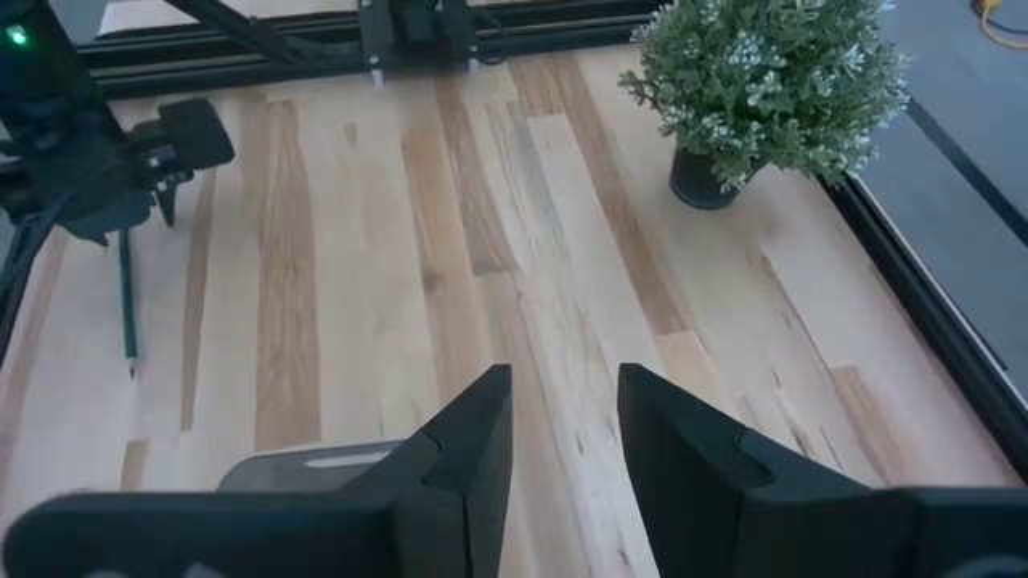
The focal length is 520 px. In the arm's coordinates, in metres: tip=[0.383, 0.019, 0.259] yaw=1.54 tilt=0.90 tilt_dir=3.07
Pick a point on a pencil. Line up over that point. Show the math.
Pencil: pixel (129, 321)
Going straight down, the gripper lands at: (510, 532)
Error right in the image ≈ -0.304 m
Error up in the image ≈ 0.148 m
Image right, in the arm's axes = (cos(yaw), sin(yaw)) = (cos(1.54), sin(1.54)) = (0.031, 1.000)
Image up, in the arm's axes = (-sin(yaw), cos(yaw)) = (-1.000, 0.031)
Move = error right × image right + error up × image up = -0.304 × (0.031, 1.000) + 0.148 × (-1.000, 0.031) = (-0.157, -0.299) m
Goal = tip + move = (0.383, 0.019) + (-0.157, -0.299) = (0.226, -0.280) m
Length of the move = √((-0.157)² + (-0.299)²) = 0.338 m
Already lined up (within 0.02 m)? 0.338 ≥ 0.02, so no
